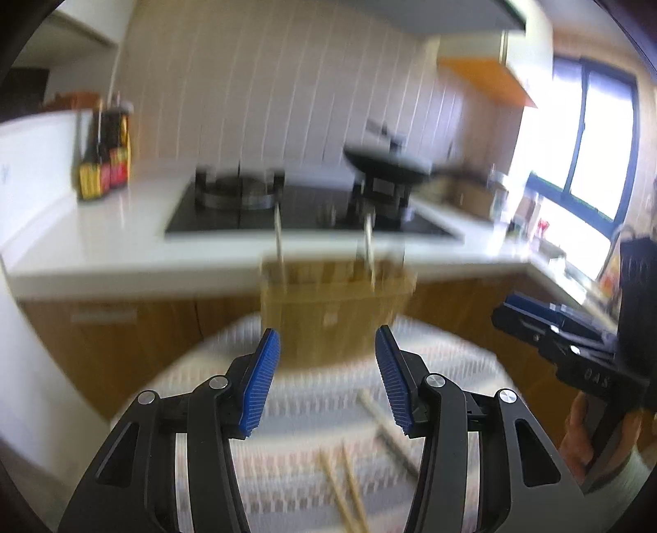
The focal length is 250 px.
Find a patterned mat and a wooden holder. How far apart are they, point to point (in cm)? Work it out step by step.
Patterned mat: pixel (304, 406), depth: about 28.6 cm
Wooden holder: pixel (334, 305), depth: about 26.9 cm
Offset across the image: about 13.8 cm
Depth offset = 28.6 - 26.9 = 1.7 cm
Distance = sqrt(offset across the image^2 + depth offset^2) = sqrt(13.8^2 + 1.7^2) = 13.9 cm
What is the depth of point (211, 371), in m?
0.30
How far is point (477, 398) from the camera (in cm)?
6.9
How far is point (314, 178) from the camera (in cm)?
89.6
